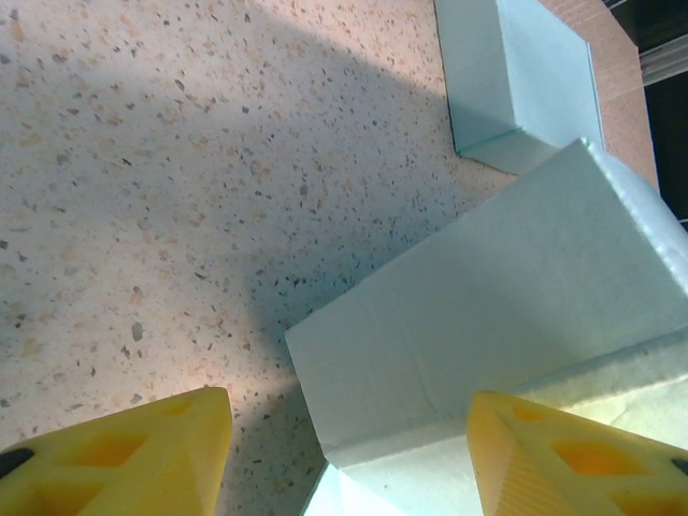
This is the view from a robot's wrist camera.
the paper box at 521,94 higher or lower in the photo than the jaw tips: Higher.
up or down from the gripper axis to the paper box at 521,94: Up.
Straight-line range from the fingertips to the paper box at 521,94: 21.7 cm.
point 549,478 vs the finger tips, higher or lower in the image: Lower.
